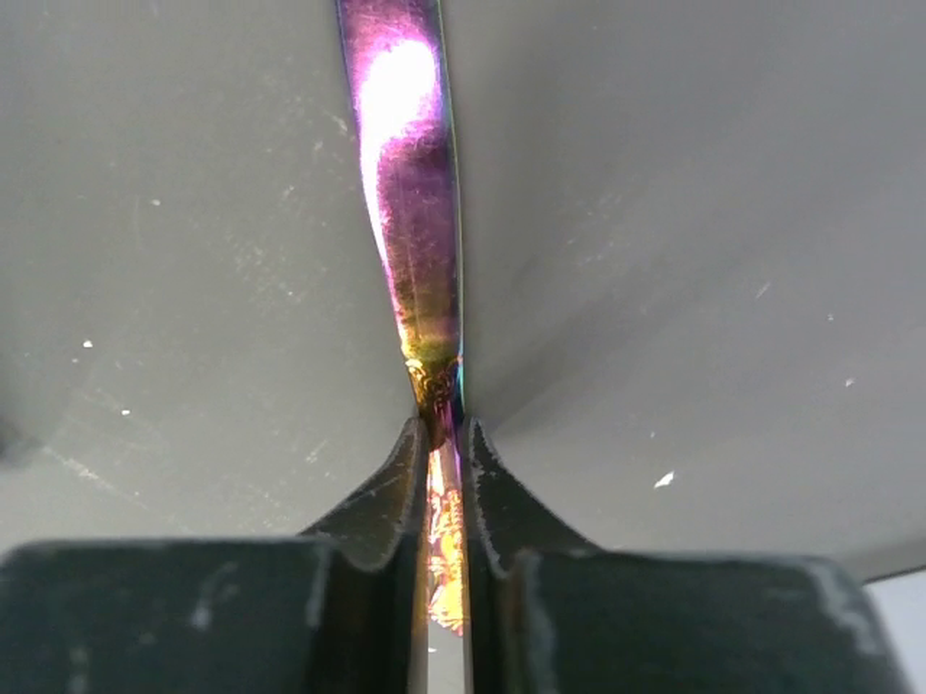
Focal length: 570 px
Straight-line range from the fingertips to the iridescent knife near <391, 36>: 3.6 in.
